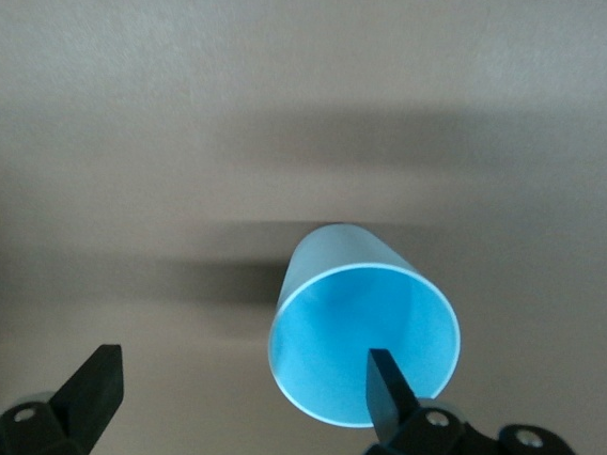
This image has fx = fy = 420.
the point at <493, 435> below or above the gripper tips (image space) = below
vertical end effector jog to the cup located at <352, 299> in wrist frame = up: 3 mm
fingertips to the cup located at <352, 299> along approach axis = 85 mm
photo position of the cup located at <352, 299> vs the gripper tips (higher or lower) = higher
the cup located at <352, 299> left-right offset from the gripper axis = right: 58 mm
